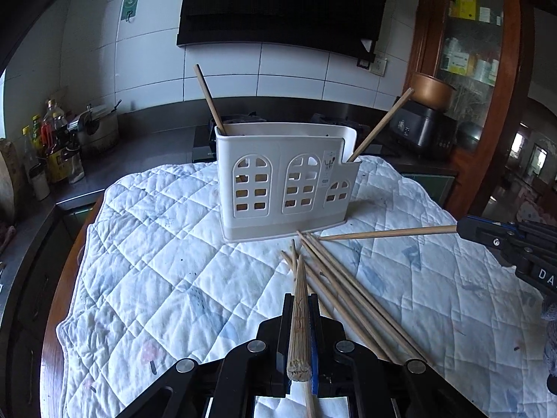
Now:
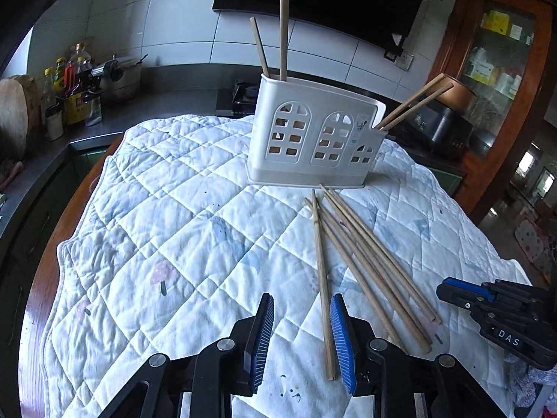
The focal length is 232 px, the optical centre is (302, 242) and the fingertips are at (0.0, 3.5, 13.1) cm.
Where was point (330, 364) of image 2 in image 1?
out of view
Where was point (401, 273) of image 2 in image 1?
[388, 321]
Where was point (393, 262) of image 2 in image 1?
[378, 310]
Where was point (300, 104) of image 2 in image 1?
[258, 156]
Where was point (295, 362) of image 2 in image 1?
out of view
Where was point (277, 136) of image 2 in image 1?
[241, 193]
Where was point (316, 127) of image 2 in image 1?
[280, 176]
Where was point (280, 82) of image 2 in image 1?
[232, 137]
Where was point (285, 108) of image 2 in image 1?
[243, 163]
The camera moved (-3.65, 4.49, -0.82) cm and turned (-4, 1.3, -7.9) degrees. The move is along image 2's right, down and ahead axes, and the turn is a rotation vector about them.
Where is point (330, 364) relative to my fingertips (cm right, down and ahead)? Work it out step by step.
In image 1: out of view, so can't triangulate
Estimated depth ≈ 16.0 cm
Right of the camera ≈ 2.2 cm
Down from the camera ≈ 9.4 cm
Offset = (right, down, depth) - fingertips = (2.2, 9.4, 16.0) - (0.0, 3.5, 13.1) = (2.2, 5.9, 2.9) cm
Between the fingers? no
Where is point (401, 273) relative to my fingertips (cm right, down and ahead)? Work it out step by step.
In image 1: (388, 321)
Lens distortion: too large to triangulate
Estimated depth ≈ 24.6 cm
Right of the camera ≈ 11.3 cm
Down from the camera ≈ 3.5 cm
Offset = (right, down, depth) - fingertips = (11.3, 3.5, 24.6) - (0.0, 3.5, 13.1) = (11.3, 0.0, 11.5) cm
Between the fingers? no
